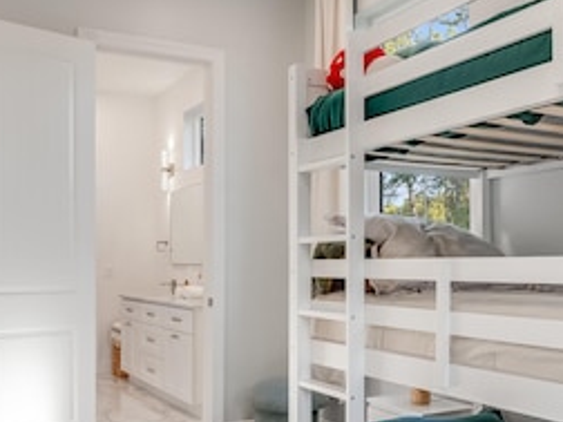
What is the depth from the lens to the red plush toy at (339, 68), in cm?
220.8
